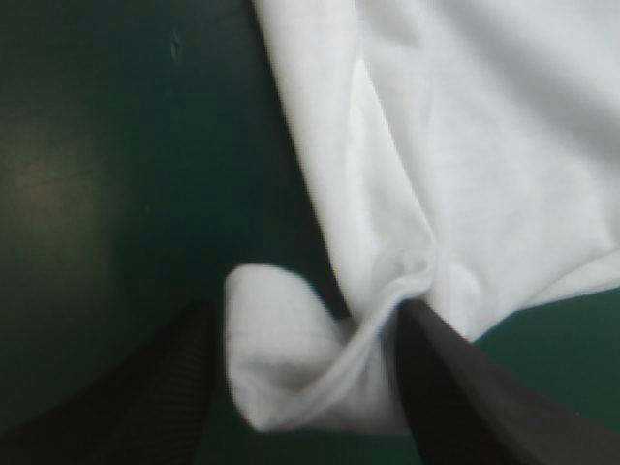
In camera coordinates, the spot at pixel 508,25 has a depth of 12.9 centimetres.
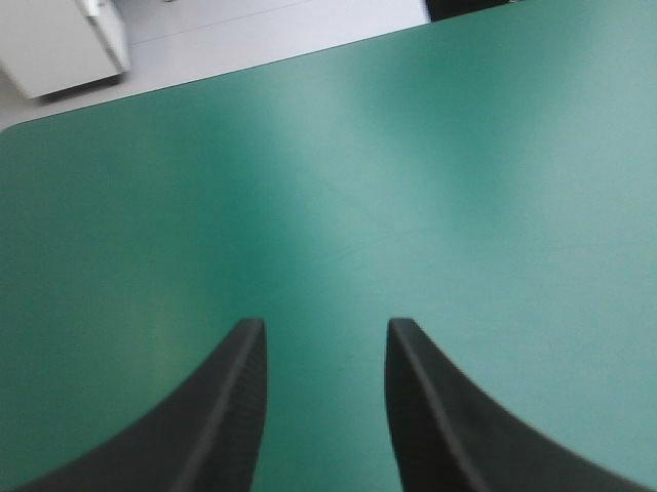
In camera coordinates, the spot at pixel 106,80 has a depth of 229.9 centimetres.
